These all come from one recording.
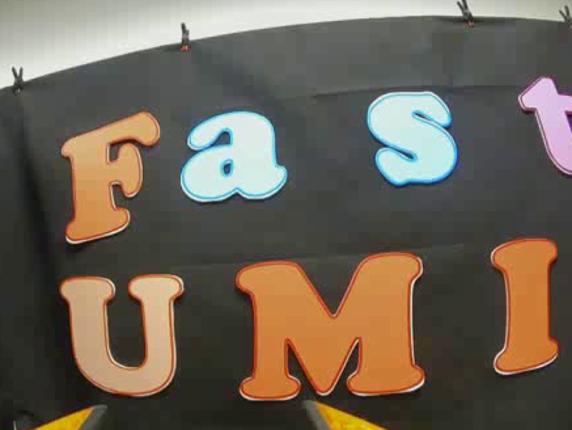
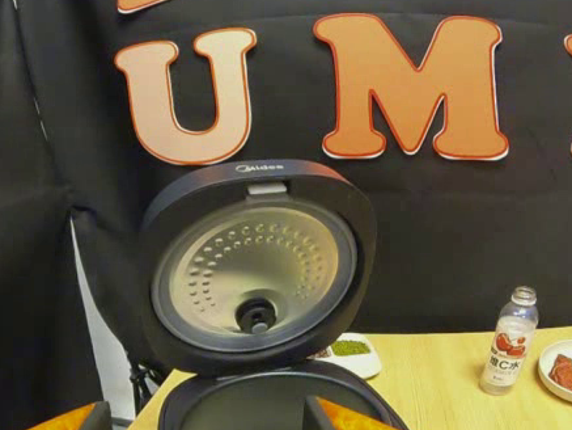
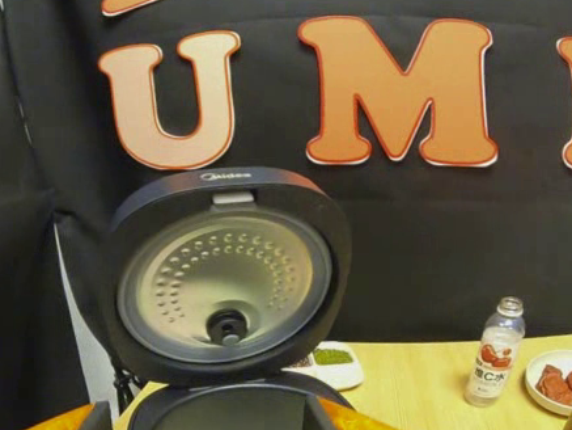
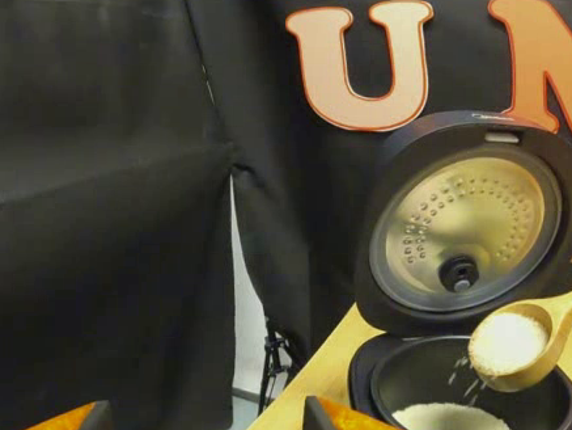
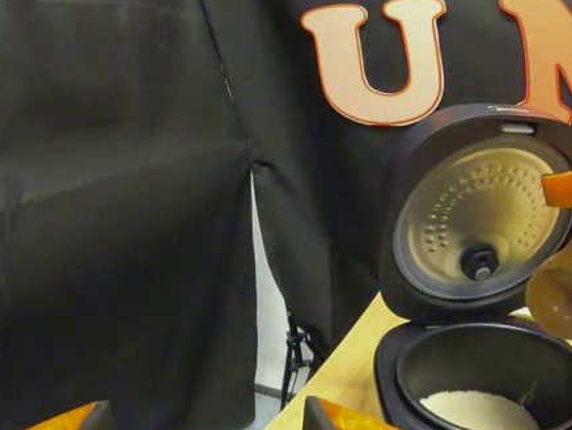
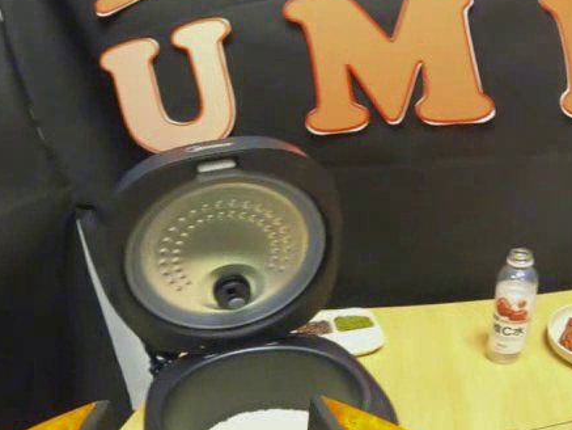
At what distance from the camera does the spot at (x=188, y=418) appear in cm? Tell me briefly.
40.8 cm or so.
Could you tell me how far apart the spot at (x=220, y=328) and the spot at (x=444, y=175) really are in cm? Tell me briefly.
51.7 cm or so.
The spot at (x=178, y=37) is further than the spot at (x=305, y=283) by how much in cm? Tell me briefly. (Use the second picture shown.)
38.2 cm.
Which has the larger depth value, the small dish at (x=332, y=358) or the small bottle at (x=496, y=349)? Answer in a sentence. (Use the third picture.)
The farther one is the small dish.
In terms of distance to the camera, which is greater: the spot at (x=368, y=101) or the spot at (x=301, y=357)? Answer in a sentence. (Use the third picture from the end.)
The spot at (x=301, y=357) is the more distant one.
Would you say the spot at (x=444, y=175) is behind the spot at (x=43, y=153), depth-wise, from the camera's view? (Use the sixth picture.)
no
